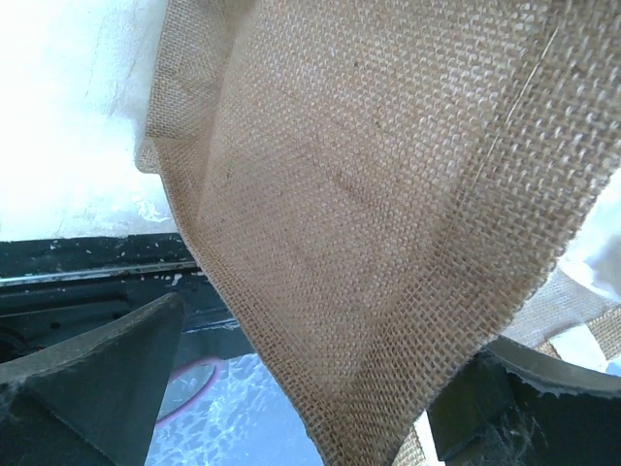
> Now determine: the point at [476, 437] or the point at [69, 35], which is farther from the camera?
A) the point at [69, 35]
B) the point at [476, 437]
A)
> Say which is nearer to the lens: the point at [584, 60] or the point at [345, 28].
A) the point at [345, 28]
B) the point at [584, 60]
B)
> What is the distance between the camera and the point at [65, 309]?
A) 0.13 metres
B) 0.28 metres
B)
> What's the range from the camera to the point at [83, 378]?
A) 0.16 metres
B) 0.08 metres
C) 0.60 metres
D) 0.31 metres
B)
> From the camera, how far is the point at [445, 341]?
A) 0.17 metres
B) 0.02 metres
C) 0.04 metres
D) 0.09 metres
D)
